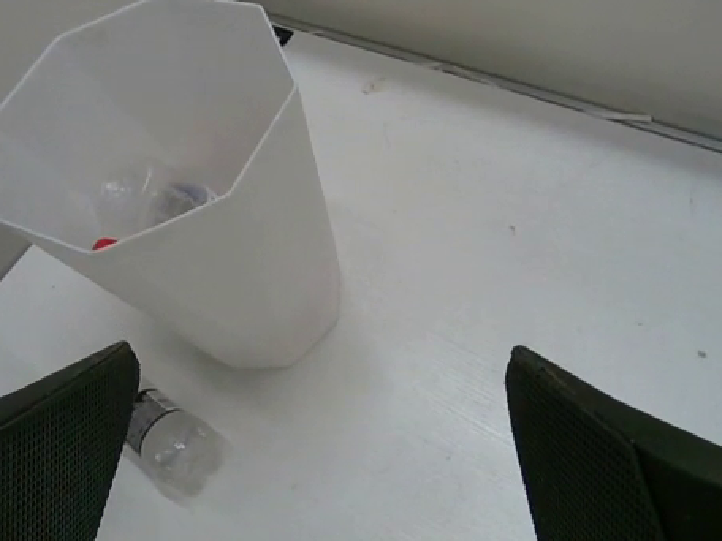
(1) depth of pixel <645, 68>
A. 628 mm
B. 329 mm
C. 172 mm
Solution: A
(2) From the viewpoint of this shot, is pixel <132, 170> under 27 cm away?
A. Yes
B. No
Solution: B
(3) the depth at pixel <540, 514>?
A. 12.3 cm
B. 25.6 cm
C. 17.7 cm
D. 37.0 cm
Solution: A
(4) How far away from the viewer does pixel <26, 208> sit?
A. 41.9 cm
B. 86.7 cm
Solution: A
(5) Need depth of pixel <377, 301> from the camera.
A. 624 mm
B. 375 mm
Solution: A
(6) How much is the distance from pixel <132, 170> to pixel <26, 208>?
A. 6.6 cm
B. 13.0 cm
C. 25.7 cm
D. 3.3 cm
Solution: B
